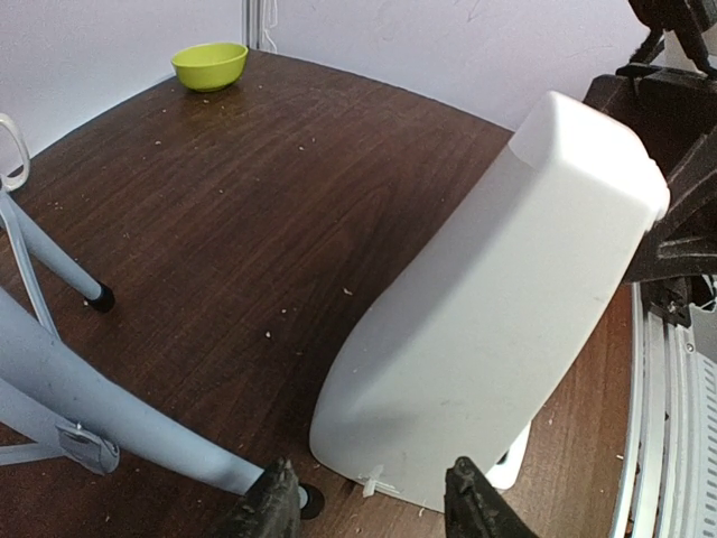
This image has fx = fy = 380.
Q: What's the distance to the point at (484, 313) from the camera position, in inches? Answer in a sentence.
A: Relative to the camera, the point at (484, 313) sits at a depth of 4 inches.
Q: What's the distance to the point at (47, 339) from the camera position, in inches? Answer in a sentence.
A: Relative to the camera, the point at (47, 339) sits at a depth of 2 inches.
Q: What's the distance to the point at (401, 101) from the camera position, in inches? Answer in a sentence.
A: Relative to the camera, the point at (401, 101) sits at a depth of 20 inches.
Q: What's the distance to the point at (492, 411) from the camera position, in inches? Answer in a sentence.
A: Relative to the camera, the point at (492, 411) sits at a depth of 4 inches.
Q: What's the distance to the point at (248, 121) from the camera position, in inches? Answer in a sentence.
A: Relative to the camera, the point at (248, 121) sits at a depth of 16 inches.
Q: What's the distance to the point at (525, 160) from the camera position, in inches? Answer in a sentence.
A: Relative to the camera, the point at (525, 160) sits at a depth of 3 inches.
